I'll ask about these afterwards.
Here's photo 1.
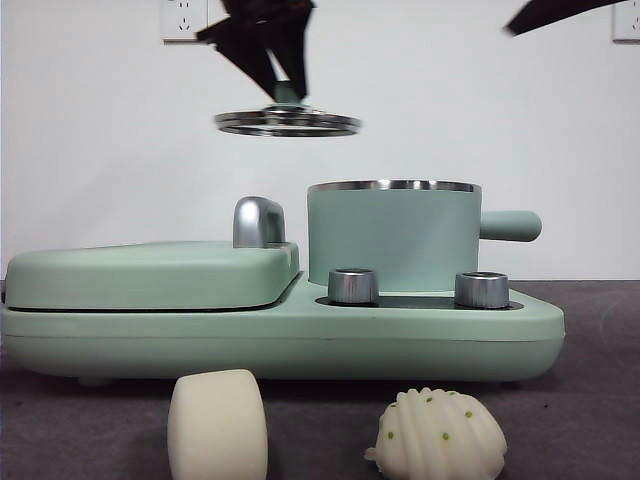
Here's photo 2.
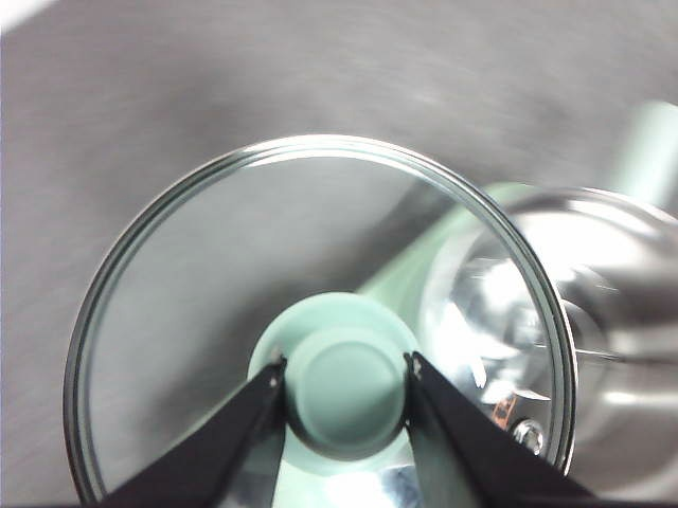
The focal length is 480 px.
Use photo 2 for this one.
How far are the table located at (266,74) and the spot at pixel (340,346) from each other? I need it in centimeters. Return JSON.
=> {"result_cm": 35.9}
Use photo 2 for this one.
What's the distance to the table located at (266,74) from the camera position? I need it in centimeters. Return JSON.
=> {"result_cm": 41.4}
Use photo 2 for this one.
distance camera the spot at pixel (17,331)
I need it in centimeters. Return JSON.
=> {"result_cm": 35.9}
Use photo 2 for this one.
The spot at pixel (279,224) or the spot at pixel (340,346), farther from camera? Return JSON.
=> {"result": "spot at pixel (279,224)"}
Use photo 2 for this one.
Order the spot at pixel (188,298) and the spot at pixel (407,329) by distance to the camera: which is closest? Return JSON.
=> {"result": "spot at pixel (407,329)"}
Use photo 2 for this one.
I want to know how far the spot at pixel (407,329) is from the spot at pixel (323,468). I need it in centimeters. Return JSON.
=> {"result_cm": 3.8}
